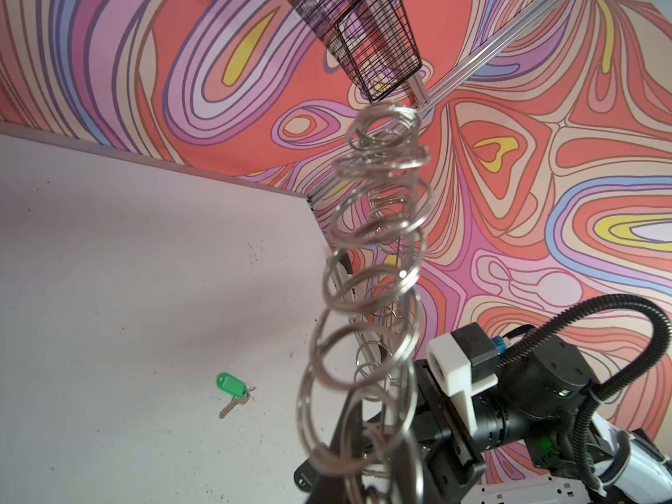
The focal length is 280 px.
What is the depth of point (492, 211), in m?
0.75
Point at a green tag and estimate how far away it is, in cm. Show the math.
Location: (229, 384)
Opposite edges: (216, 377), (246, 394)
Size in pixels = sqrt((246 - 216)**2 + (394 - 377)**2) = 34 px
Physical size ~ 5.0 cm
Distance = focal length * physical size / size in pixels = 280 * 5.0 / 34 = 41.2 cm
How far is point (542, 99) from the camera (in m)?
0.70
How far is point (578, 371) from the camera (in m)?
0.26
